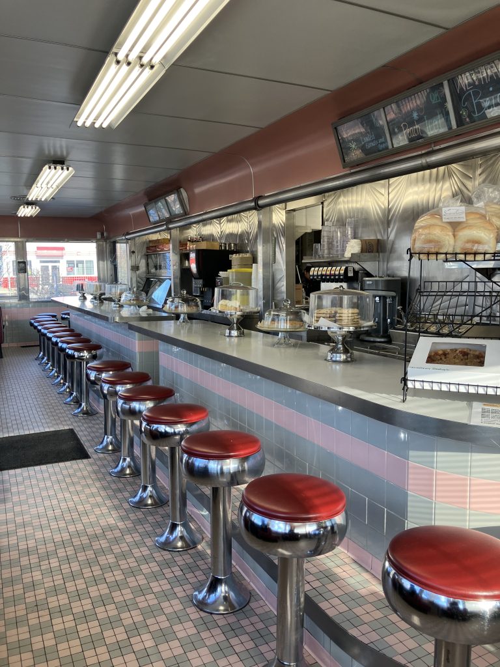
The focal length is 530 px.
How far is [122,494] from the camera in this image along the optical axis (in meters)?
3.75

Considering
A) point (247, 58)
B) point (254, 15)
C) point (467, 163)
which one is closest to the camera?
point (254, 15)

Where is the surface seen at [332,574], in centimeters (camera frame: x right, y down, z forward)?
(36, 106, 232)

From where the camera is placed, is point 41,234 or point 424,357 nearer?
point 424,357

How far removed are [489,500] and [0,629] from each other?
2117 millimetres

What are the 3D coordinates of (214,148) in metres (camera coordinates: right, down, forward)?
(-0.37, -1.95, 5.59)

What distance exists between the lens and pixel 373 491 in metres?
2.29

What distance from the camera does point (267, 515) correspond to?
1.70 metres

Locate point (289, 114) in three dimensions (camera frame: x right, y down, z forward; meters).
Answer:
(0.33, -1.83, 4.43)

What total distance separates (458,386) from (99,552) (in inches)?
86.2

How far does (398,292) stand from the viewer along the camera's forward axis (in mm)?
4449

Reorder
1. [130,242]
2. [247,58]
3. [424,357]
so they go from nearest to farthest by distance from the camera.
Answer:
[424,357] < [247,58] < [130,242]

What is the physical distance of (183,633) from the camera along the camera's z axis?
2283 millimetres

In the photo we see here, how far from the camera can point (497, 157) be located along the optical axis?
12.1 feet

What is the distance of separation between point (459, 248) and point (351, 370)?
2.82ft

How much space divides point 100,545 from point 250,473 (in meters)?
1.29

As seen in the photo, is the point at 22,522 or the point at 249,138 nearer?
the point at 22,522

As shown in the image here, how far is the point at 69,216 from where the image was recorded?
1205 centimetres

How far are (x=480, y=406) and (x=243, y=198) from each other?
4833mm

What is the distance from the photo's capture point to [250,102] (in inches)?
159

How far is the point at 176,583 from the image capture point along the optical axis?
104 inches

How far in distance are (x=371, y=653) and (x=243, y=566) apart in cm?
99

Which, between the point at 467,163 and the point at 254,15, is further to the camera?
the point at 467,163
